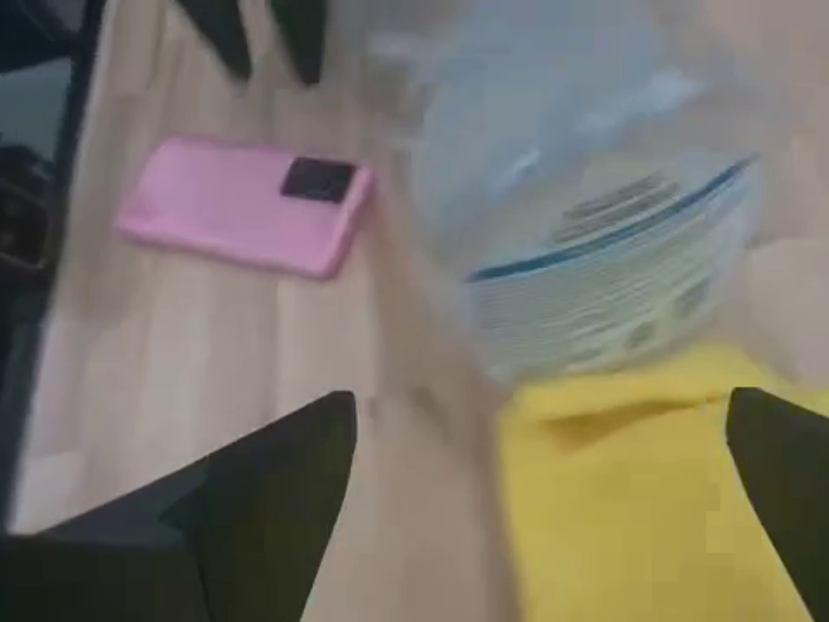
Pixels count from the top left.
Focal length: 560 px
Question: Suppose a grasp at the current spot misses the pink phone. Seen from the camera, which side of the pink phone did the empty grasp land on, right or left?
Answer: right

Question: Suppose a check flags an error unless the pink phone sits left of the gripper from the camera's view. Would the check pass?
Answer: yes

